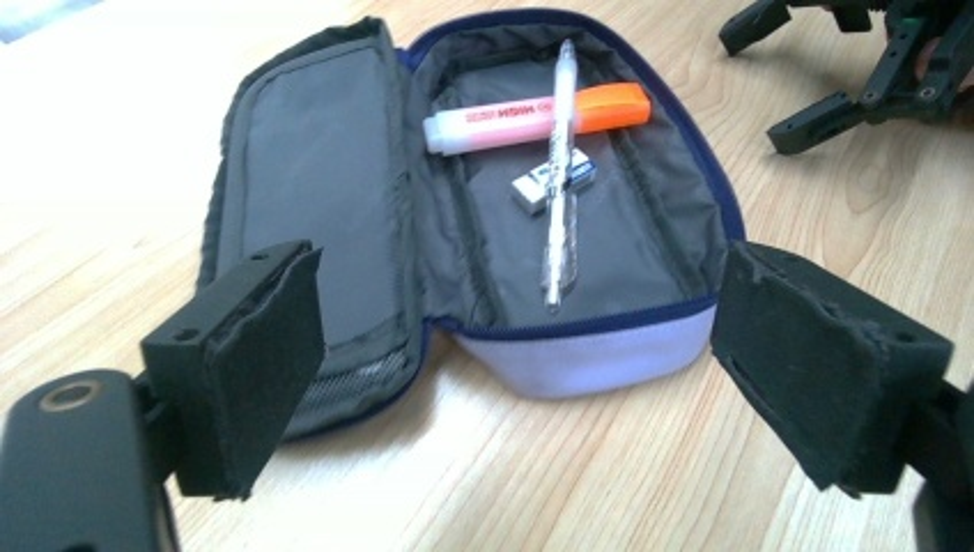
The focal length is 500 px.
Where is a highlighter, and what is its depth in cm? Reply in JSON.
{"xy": [481, 127], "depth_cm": 25.7}
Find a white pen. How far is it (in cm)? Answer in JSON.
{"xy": [559, 249], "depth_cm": 23.9}
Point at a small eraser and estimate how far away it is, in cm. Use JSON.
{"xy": [529, 185], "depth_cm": 25.2}
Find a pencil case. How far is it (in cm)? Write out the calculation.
Pixel: (334, 178)
Edges: (202, 247), (723, 170)
Size in pixels = √((723 − 202)² + (247 − 170)²) = 527 px
Physical size ≈ 25.3 cm
Depth = focal length × physical size ÷ size in pixels = 500 × 25.3 ÷ 527 = 24.0 cm
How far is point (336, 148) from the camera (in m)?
0.240
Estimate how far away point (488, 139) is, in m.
0.259
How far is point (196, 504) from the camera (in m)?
0.186
